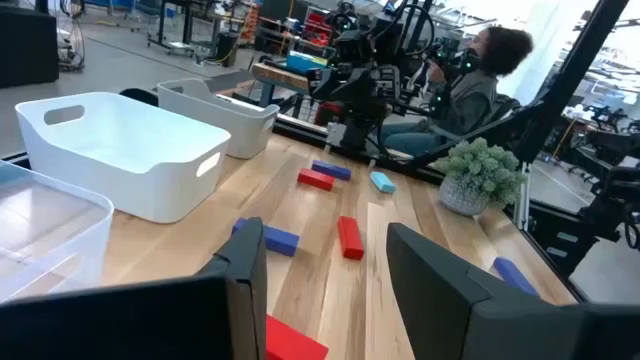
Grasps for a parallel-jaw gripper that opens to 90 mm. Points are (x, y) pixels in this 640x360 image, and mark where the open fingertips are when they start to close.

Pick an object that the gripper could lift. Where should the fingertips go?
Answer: [[332, 235], [364, 242]]

